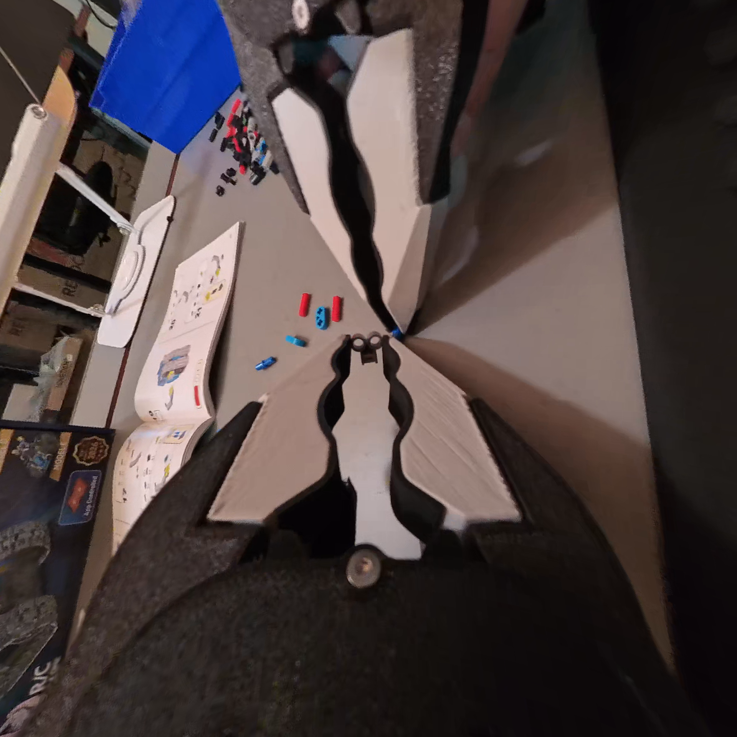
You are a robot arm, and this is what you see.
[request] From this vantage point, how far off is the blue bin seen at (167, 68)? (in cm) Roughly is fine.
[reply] 36cm
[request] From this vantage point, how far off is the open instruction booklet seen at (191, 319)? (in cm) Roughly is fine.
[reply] 30cm
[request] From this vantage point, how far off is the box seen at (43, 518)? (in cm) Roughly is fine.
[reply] 31cm
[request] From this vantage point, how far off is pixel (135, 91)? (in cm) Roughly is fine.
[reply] 39cm
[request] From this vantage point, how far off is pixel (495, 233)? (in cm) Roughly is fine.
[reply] 14cm
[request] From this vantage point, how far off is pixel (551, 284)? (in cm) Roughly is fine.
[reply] 12cm
